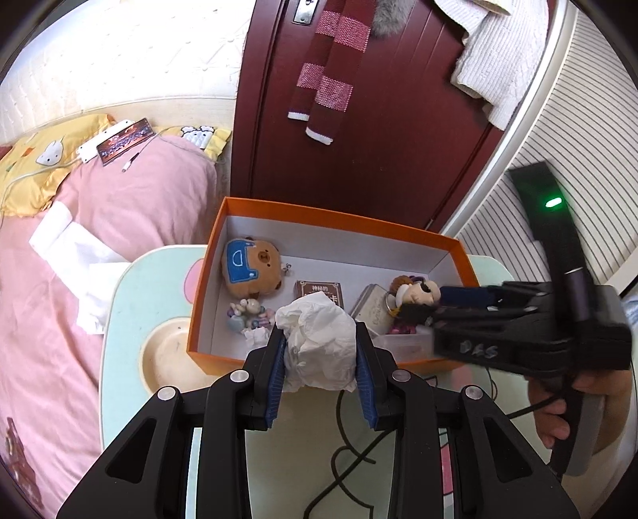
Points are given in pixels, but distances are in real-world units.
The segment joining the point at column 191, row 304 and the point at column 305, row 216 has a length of 12.7 centimetres.
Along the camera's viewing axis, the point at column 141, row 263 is 20.2 centimetres out.
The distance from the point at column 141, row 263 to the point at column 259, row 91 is 51.3 centimetres.
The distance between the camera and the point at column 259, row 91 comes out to 48.1 centimetres.
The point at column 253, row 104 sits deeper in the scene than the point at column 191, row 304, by 30.9 centimetres.
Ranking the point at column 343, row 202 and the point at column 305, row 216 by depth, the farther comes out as the point at column 343, row 202.
